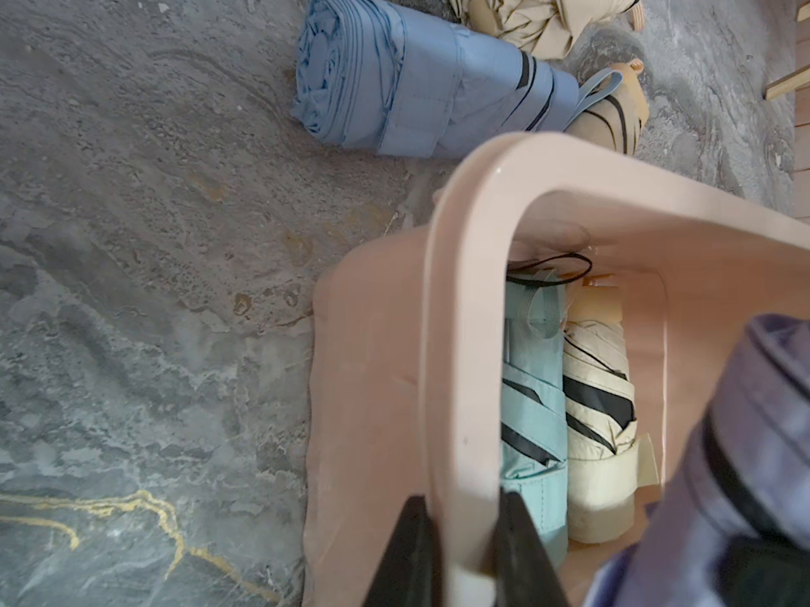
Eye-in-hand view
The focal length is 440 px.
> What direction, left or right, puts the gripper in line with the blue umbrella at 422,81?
Left.
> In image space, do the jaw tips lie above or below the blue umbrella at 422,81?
Below.
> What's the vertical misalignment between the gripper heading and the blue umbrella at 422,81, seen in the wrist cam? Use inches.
2.7 inches up.
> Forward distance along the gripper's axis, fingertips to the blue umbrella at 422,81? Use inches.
5.4 inches.
